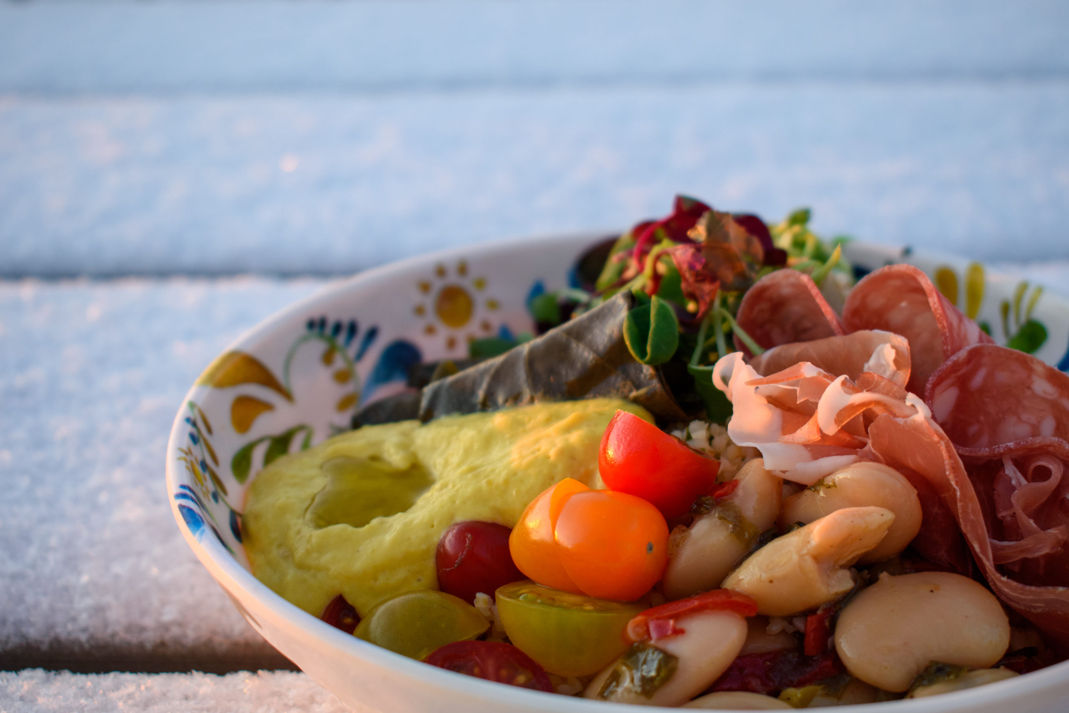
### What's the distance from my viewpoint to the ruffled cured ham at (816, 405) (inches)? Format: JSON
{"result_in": 9.5}

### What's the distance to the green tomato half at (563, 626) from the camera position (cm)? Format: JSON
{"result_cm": 21.7}

